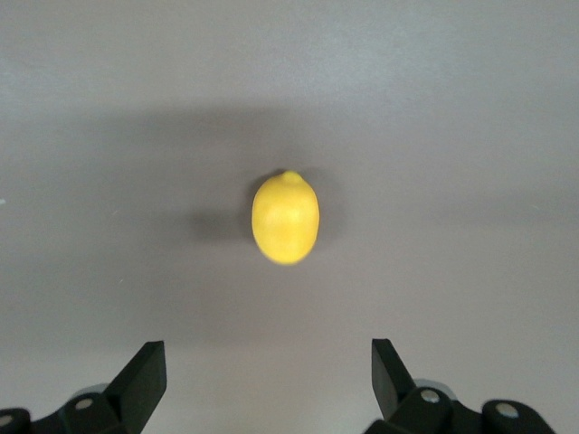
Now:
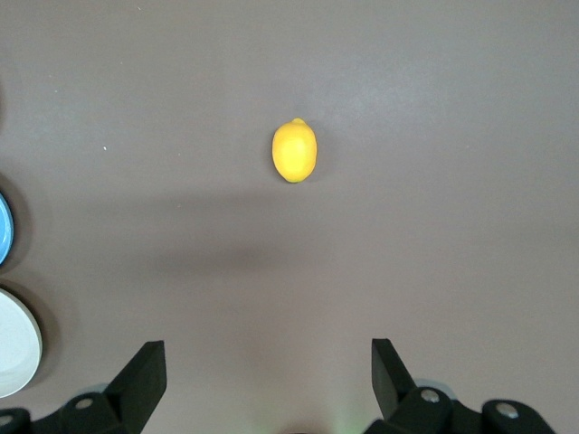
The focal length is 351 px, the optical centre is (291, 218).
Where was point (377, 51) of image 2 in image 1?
[416, 62]
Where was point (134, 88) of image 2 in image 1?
[33, 118]
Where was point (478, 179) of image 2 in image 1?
[545, 247]
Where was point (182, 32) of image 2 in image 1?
[100, 28]
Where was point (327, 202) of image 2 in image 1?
[333, 278]
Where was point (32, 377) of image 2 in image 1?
out of view
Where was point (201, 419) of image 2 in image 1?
out of view
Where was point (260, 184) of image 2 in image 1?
[236, 256]
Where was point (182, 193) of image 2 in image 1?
[125, 266]
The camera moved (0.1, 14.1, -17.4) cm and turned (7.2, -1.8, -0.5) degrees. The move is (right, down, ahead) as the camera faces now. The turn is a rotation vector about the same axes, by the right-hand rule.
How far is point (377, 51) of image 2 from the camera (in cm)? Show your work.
Same point in image 1: (416, 62)
Lens distortion: small
Corrected for the turn = (416, 62) rotated by (-7.2, 1.8, 0.5) degrees = (424, 112)
Parallax in y = 112 - 51 = 61 px
Pixels from centre = 112 - 218 = -106 px
Depth = (focal length * move down - pixels from centre * move ahead) / parallax = (351 * 14.1 - (-106) * (-17.4)) / 61 = (4949.1 - 1844.4) / 61 = 3104.7 / 61 = 50.9 cm
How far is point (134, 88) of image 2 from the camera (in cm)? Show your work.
Same point in image 1: (33, 118)
Lens distortion: small
Corrected for the turn = (33, 118) rotated by (-7.2, 1.8, 0.5) degrees = (57, 164)
Parallax in x = 57 - 134 = -77 px
Pixels from centre = 57 - 291 = -234 px
Depth = (focal length * move right - pixels from centre * move ahead) / parallax = (351 * 0.1 - (-234) * (-17.4)) / (-77) = (35.1 - 4071.6) / (-77) = -4036.5 / (-77) = 52.4 cm
